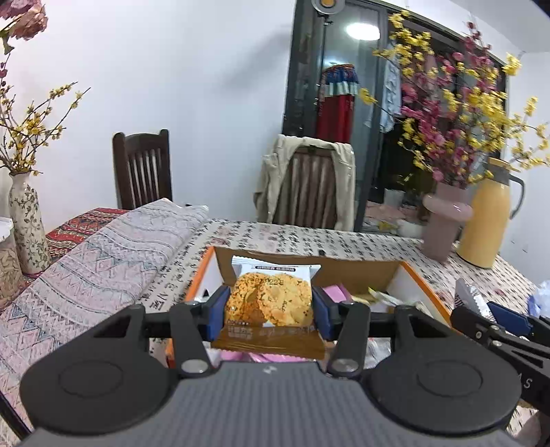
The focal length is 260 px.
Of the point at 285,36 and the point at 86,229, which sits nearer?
the point at 86,229

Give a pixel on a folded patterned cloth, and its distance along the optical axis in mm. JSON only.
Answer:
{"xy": [103, 261], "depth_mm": 391}

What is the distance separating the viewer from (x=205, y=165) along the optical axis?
1.758 meters

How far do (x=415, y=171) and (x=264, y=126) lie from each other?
267.3cm

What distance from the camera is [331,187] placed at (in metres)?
1.383

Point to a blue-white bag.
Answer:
(543, 296)

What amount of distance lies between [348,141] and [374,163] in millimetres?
631

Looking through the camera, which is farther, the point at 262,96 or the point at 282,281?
the point at 262,96

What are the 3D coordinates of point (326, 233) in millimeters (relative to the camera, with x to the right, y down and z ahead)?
(147, 15, 673)

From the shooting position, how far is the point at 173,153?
49.19 inches

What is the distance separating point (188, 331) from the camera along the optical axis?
3.06 inches

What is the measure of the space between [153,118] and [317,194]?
3.066 ft

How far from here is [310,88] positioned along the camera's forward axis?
5.747ft

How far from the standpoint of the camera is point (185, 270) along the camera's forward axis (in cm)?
43.9

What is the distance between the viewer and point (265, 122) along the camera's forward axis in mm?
1803

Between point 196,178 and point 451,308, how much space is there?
1.655 meters

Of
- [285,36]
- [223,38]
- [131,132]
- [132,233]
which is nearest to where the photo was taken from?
[132,233]

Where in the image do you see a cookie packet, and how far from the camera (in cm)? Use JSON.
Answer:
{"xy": [272, 303], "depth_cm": 12.7}

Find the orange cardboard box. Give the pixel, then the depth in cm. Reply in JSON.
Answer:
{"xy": [425, 289], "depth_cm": 32.6}

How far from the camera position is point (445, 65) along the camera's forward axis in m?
0.428

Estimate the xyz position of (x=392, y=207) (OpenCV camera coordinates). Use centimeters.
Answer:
(176.2, -30.7, 345.7)
